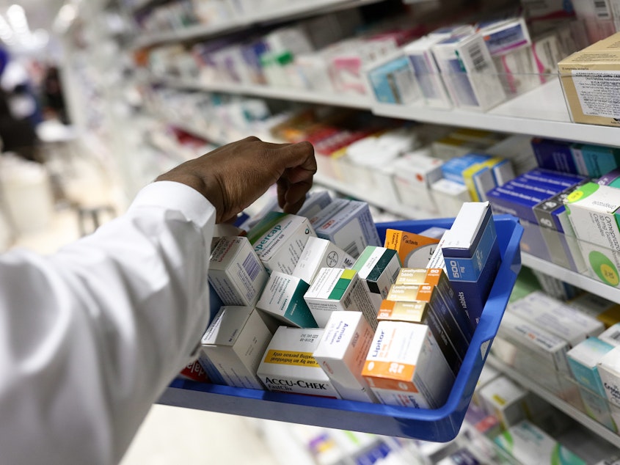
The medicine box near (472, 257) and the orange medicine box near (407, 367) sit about 13 centimetres from each other.
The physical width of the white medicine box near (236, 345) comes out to 7 centimetres.
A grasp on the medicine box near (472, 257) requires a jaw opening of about 5 centimetres.
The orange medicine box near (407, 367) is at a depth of 76 centimetres.
